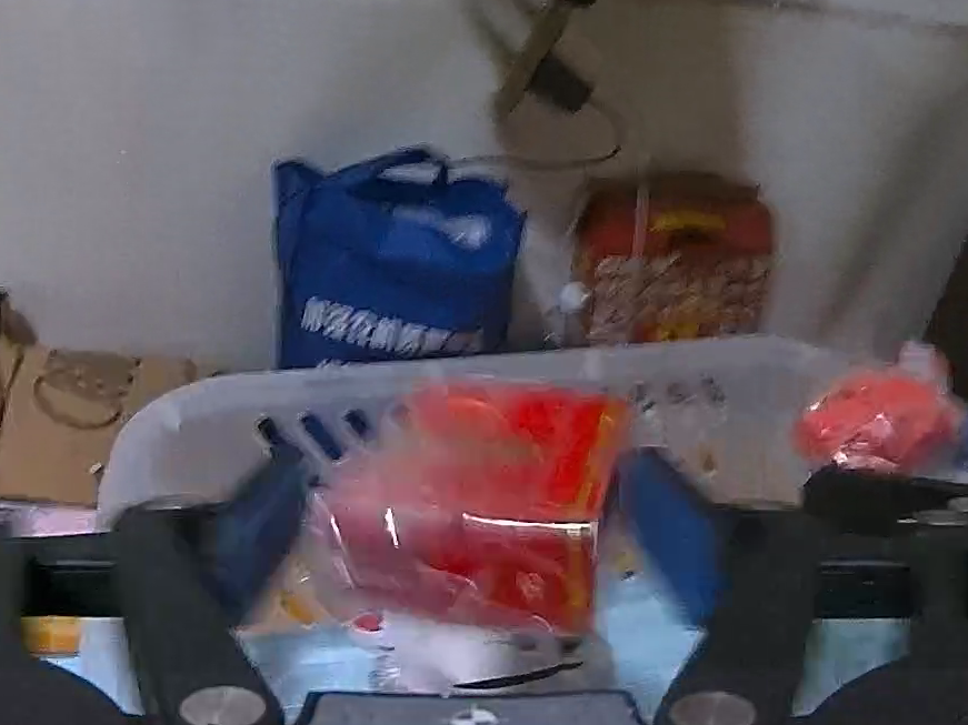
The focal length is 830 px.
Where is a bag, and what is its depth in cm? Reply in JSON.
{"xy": [395, 267], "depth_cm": 82.8}
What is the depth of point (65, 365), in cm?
91.6
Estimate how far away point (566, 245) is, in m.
1.037
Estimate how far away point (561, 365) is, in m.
0.322
